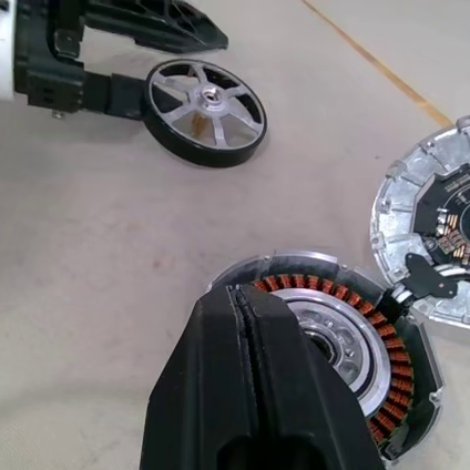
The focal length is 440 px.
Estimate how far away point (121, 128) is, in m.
0.292
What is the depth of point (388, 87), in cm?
36.3
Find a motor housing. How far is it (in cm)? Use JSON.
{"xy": [368, 347], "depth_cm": 17.0}
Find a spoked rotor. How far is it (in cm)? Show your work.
Pixel: (207, 112)
Edge pixels: (145, 85), (260, 142)
Span in pixels = sqrt((260 - 145)**2 + (142 - 85)**2) = 128 px
True span ~ 8.2 cm
Distance = focal length * true span / span in pixels = 440 * 8.2 / 128 = 28.2 cm
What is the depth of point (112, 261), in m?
0.216
